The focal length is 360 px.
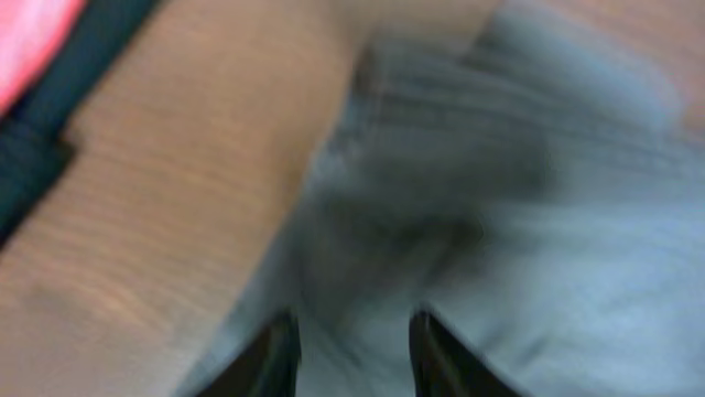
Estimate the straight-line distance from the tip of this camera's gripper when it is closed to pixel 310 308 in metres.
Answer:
0.06

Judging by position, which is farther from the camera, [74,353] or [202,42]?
[202,42]

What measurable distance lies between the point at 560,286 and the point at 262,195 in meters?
0.14

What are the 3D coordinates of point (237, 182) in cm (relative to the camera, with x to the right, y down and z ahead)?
(-5.2, -0.8, 15.9)

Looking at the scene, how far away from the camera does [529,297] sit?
154 mm

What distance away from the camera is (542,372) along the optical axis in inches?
5.97

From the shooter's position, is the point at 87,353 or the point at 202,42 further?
the point at 202,42

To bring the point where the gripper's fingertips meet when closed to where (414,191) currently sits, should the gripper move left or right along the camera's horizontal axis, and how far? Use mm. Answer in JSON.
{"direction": "right", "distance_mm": 27}

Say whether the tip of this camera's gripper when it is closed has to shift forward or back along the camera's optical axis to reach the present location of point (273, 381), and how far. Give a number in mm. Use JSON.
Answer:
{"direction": "back", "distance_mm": 27}

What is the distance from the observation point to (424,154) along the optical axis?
0.513ft

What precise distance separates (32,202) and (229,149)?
0.09m

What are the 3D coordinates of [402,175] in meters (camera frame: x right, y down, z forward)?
(0.021, -0.010, 0.156)

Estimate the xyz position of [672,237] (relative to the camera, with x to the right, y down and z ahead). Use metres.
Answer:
(0.142, 0.017, 0.158)

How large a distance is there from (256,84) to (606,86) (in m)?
0.16

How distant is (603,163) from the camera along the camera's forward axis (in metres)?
0.16

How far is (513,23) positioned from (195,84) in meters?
0.16

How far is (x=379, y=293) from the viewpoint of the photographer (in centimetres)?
15.0

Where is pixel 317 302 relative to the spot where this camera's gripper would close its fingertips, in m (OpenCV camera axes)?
(-0.014, 0.009, 0.053)

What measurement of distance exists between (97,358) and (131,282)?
0.03 metres

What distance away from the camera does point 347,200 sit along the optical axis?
154mm

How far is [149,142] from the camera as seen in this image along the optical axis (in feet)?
0.52

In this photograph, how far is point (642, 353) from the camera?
157mm

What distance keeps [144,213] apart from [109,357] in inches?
2.39

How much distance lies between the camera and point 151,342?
148mm
